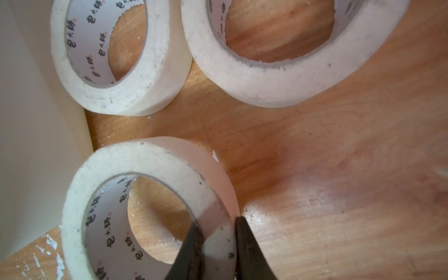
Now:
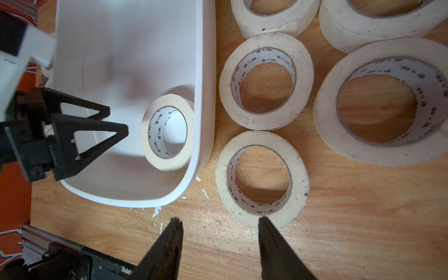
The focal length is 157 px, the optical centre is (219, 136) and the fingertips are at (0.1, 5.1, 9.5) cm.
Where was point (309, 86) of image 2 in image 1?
[165, 7]
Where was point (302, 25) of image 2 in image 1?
out of view
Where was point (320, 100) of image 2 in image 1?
[185, 22]
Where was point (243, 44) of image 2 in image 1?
out of view
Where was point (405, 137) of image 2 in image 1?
[326, 42]
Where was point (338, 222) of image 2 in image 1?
[279, 208]
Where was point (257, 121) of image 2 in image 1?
[115, 97]
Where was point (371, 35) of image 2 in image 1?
out of view
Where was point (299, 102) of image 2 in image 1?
[161, 39]
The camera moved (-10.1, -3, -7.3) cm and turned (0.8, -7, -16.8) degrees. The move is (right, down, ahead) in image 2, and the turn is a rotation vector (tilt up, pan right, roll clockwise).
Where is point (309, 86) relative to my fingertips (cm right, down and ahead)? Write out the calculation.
Match in image 1: (165, 7)
Lens distortion: small
With the camera's turn undone = (165, 7) rotated by (-0.8, 7, 16.8) degrees = (223, 6)
Shift in x = 223 - 309 = -86 px
Pixels from centre = 223 - 219 = 4 px
Depth = (focal length · move right - pixels from centre · move ahead) / shift = (157 · (-10.1) - 4 · (-7.3)) / (-86) = (-1585.7 - (-29.2)) / (-86) = -1556.5 / (-86) = 18.1 cm
Right of the camera ≈ 10.4 cm
Down from the camera ≈ -5.3 cm
From the fingertips = (right, down, depth) - fingertips = (10.4, -5.3, 18.1) - (0.1, 5.1, 9.5) = (10.3, -10.4, 8.6) cm
Between the fingers? no
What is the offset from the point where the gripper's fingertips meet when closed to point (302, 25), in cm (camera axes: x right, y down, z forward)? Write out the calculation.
Match in image 1: out of view, so can't triangulate
Estimated depth ≈ 20.1 cm
Right of the camera ≈ 10.7 cm
Down from the camera ≈ -13.2 cm
From the fingertips = (right, down, depth) - fingertips = (10.7, -13.2, 20.1) - (0.1, 5.1, 9.5) = (10.6, -18.3, 10.6) cm
Between the fingers? no
